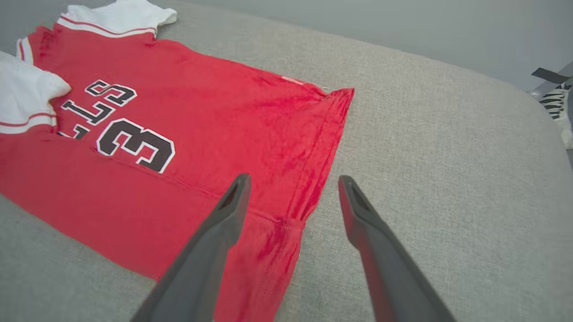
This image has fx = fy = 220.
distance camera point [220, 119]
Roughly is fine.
24cm
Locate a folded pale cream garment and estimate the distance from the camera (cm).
no folded pale cream garment in this image
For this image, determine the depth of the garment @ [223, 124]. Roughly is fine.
24cm
